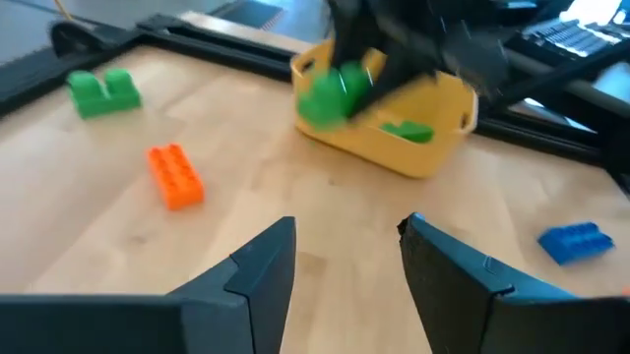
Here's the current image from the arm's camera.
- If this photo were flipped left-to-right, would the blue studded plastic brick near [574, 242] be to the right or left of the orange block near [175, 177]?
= left
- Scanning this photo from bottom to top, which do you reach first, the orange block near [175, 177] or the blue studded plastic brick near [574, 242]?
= the blue studded plastic brick
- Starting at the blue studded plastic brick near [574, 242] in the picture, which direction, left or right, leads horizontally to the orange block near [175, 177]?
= left
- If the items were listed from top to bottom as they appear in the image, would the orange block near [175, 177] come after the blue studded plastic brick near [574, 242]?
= no
